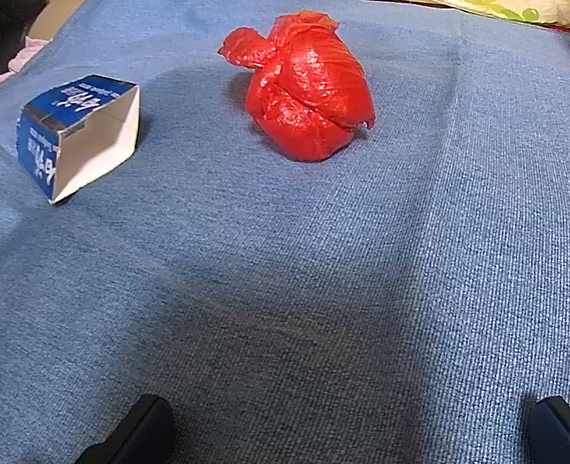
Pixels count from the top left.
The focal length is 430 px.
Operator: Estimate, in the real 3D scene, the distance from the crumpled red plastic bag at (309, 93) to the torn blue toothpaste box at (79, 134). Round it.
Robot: 12 centimeters.
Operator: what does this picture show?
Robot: it shows a shiny red plastic bundle and a small open-ended carton on a blue cloth, with dark gripper tips at the bottom corners.
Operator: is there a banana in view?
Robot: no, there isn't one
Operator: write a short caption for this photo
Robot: a crumpled red plastic bundle and an open blue and white box sit on blue fabric.
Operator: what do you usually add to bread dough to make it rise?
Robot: yeast
